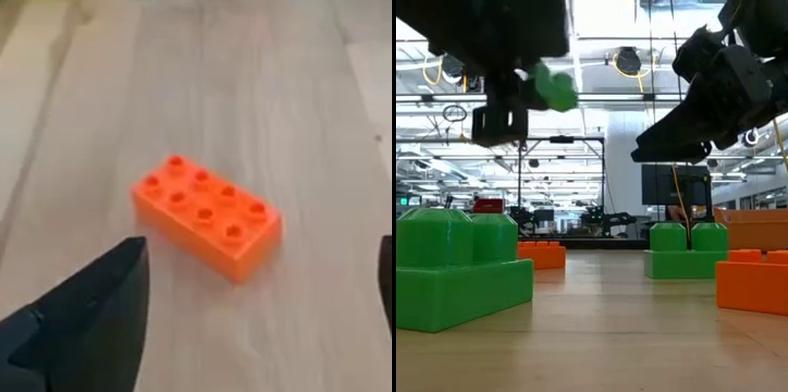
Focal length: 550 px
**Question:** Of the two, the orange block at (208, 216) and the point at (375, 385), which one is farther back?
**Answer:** Probably the orange block at (208, 216).

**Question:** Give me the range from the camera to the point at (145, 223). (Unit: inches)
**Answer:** 10 in or so.

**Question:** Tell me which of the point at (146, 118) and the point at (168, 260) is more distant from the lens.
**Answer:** The point at (146, 118) sits farther back.

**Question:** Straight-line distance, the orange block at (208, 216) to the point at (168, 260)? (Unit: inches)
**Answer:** Somewhere around 1 in.

